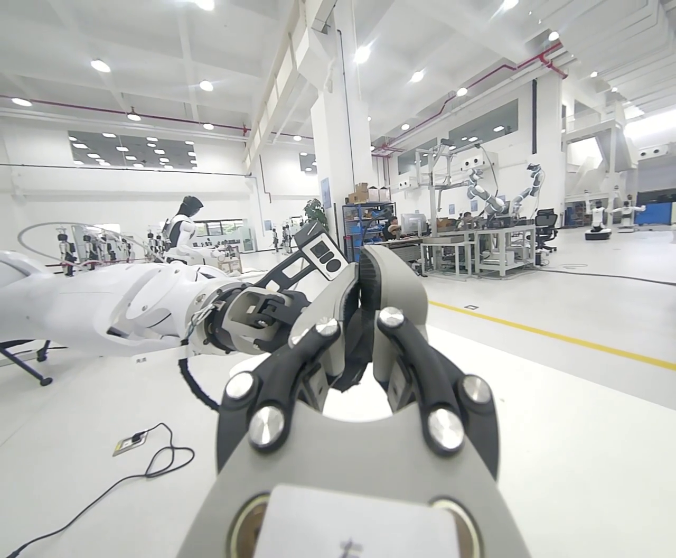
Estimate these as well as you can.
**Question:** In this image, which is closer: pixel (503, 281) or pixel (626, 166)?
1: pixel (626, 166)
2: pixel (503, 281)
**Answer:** 2: pixel (503, 281)

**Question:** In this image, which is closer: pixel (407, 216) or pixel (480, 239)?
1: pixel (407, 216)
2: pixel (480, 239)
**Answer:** 2: pixel (480, 239)

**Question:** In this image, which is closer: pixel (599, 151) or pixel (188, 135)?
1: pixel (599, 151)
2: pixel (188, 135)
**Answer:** 1: pixel (599, 151)

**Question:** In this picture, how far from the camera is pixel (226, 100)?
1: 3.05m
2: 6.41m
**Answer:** 2: 6.41m

